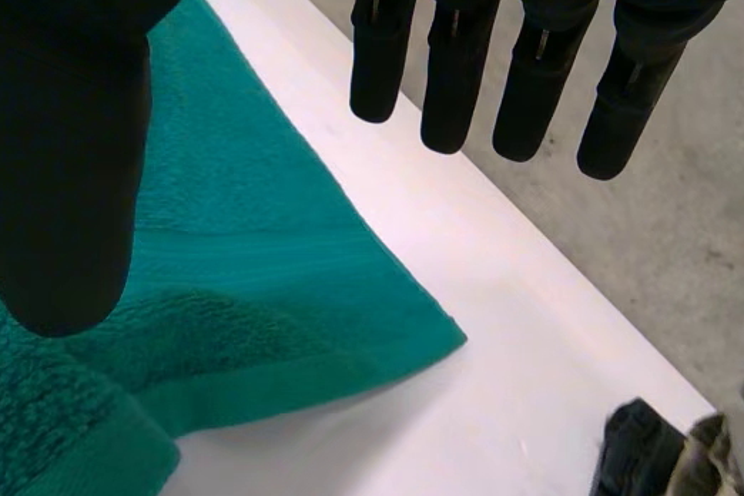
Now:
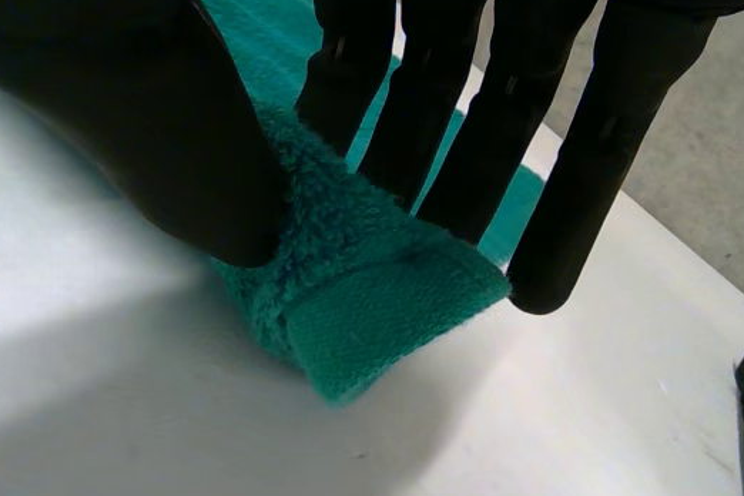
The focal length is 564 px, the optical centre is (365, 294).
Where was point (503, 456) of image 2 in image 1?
out of view
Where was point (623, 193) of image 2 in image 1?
[542, 235]
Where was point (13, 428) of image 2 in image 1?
out of view
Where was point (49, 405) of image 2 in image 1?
out of view
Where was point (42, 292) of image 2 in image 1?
out of view
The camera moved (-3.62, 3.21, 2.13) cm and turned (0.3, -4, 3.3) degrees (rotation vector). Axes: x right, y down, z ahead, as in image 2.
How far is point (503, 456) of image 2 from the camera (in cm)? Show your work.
Same point in image 1: out of view, so can't triangulate
Depth by eye ≈ 17.8 cm
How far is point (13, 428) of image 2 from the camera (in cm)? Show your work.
Same point in image 1: out of view, so can't triangulate
Depth by eye ≈ 11.1 cm
